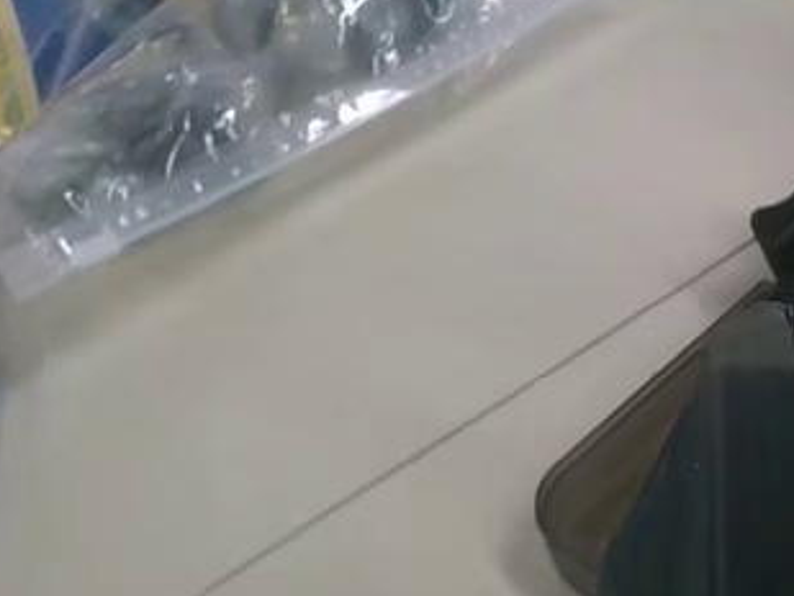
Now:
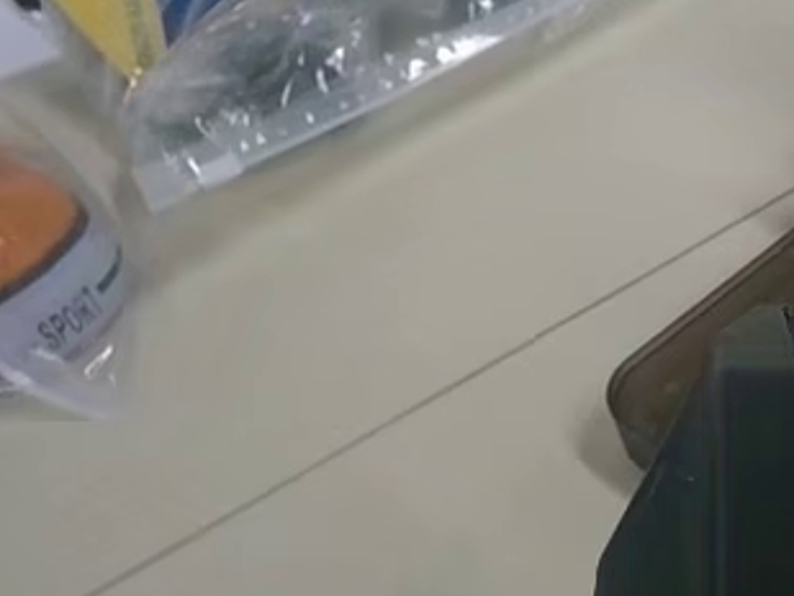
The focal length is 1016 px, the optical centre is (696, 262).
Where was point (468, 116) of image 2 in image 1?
[374, 177]
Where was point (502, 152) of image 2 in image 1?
[411, 217]
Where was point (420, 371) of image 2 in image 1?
[325, 475]
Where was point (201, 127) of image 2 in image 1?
[73, 202]
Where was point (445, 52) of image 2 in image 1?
[347, 111]
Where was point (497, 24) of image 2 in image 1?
[403, 79]
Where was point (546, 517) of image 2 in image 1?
out of view
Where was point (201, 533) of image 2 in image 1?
out of view
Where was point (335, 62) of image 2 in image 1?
[225, 125]
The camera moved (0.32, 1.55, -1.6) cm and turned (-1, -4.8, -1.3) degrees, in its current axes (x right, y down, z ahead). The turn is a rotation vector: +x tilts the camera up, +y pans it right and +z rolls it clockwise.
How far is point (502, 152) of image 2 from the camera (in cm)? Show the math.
Match in image 1: (411, 217)
Lens distortion: small
Without the rotation = (411, 217) rotated by (1, 4.8, 1.3) degrees = (502, 195)
Shift in y = 195 - 152 = 43 px
Pixels from centre = 195 - 262 = -67 px
Depth = (focal length * move down - pixels from centre * move ahead) / shift = (1016 * 1.55 - (-67) * (-1.6)) / 43 = (1574.8 - 107.2) / 43 = 1467.6 / 43 = 34.1 cm
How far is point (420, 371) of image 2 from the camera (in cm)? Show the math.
Match in image 1: (325, 475)
Lens distortion: small
Without the rotation = (325, 475) rotated by (1, 4.8, 1.3) degrees = (416, 444)
Shift in y = 444 - 371 = 73 px
Pixels from centre = 444 - 262 = 182 px
Depth = (focal length * move down - pixels from centre * move ahead) / shift = (1016 * 1.55 - 182 * (-1.6)) / 73 = (1574.8 - (-291.2)) / 73 = 1866 / 73 = 25.6 cm
